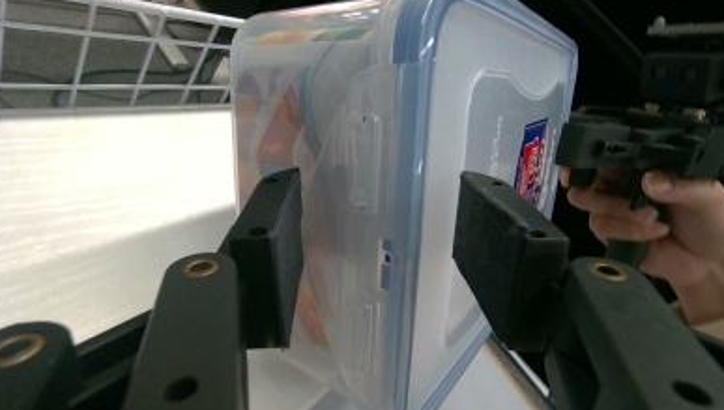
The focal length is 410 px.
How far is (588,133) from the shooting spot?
213 mm

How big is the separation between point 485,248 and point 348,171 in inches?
1.72

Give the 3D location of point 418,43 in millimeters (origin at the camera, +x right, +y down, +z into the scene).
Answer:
(13, -39, 98)

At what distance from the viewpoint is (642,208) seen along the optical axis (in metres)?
0.26

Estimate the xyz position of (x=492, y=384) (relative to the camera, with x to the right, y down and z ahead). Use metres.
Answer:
(0.170, 0.234, 0.526)

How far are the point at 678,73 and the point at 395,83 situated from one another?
0.26 meters

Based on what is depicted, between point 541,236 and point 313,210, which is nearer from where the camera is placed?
point 541,236

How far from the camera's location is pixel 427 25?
0.322ft

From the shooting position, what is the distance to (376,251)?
11.5cm

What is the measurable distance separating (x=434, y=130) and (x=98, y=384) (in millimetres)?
94

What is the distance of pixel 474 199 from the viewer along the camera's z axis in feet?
0.34

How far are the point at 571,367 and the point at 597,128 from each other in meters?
0.18

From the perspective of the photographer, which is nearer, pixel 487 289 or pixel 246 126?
pixel 487 289

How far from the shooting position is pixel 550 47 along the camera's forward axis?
20.6 cm

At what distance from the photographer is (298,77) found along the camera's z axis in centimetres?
12.8

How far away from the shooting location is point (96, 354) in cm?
6.4

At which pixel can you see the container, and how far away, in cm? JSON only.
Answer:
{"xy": [479, 102], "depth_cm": 14.8}

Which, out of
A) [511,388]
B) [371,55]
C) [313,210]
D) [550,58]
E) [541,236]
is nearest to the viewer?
[541,236]
